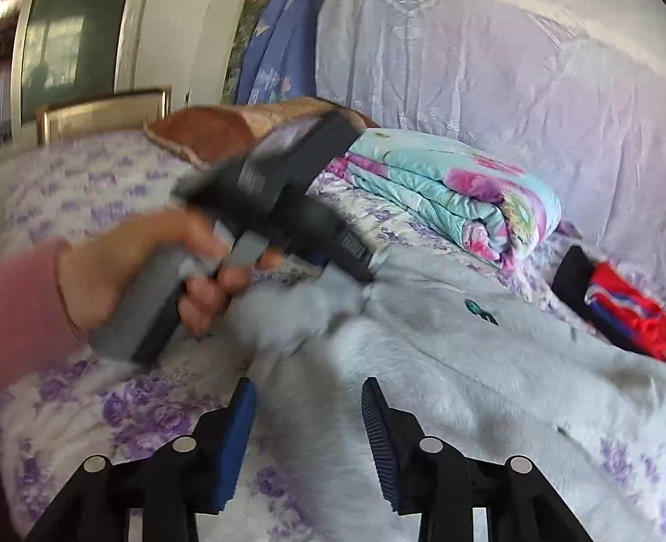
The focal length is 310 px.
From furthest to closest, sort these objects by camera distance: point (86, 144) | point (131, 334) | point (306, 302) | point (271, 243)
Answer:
point (86, 144) → point (306, 302) → point (271, 243) → point (131, 334)

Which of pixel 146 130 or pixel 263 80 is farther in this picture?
pixel 263 80

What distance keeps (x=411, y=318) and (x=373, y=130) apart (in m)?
0.509

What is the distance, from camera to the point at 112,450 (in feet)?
0.380

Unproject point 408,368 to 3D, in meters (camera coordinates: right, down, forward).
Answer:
(0.047, 0.059, 0.182)

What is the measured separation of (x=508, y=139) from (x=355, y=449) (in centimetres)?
83.2

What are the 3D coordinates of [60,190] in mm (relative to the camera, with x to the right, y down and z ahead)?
(-420, -145, 339)

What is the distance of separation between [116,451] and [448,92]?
3.161 ft

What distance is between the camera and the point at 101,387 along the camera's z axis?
0.471 ft

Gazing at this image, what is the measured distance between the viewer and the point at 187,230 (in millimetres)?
151

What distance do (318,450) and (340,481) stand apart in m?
0.020

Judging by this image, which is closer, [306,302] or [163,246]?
[163,246]

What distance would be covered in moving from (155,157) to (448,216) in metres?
0.538

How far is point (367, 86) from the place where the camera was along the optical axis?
873 millimetres

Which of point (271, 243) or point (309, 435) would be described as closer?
point (309, 435)

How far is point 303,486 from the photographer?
126 mm

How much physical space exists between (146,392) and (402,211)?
455 millimetres

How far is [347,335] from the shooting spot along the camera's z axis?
186 millimetres

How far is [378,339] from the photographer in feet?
0.628

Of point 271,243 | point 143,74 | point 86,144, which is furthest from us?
point 143,74

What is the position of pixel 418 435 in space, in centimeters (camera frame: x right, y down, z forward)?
(2.6, 4.8, 8.0)

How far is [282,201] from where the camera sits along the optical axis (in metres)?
0.165

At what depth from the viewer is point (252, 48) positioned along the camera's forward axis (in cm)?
116.6
